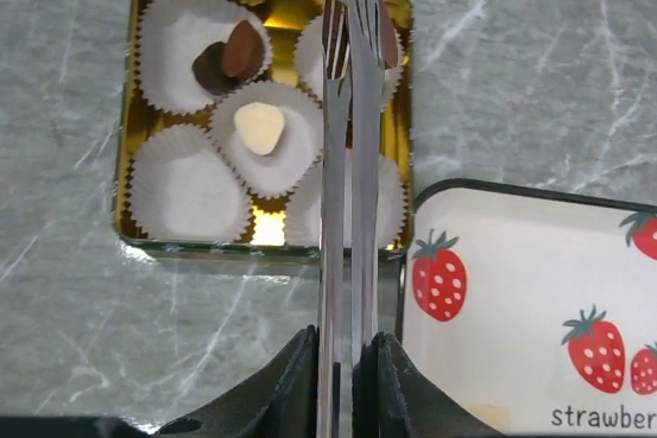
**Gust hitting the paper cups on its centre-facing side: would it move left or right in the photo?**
left

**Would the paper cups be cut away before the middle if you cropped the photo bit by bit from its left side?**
yes

